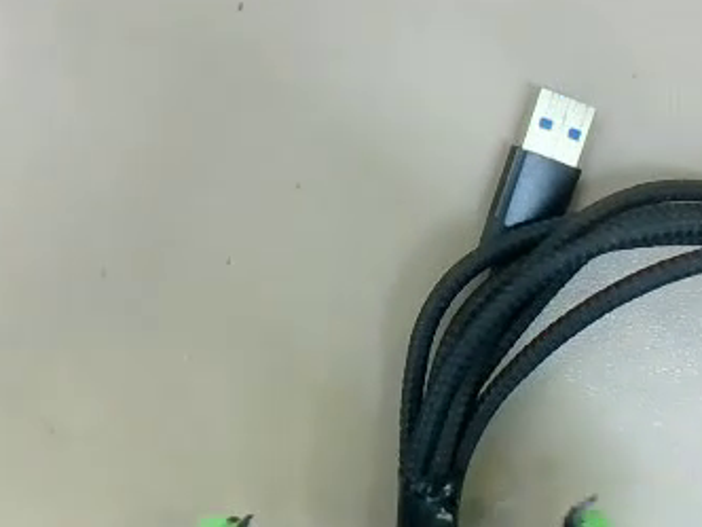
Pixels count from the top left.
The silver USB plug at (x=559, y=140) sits 14 cm from the camera.
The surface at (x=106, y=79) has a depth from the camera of 15 cm.
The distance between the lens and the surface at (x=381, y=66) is 14 cm.
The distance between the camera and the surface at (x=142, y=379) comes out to 16 cm.
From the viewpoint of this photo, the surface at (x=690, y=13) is 14 cm away.
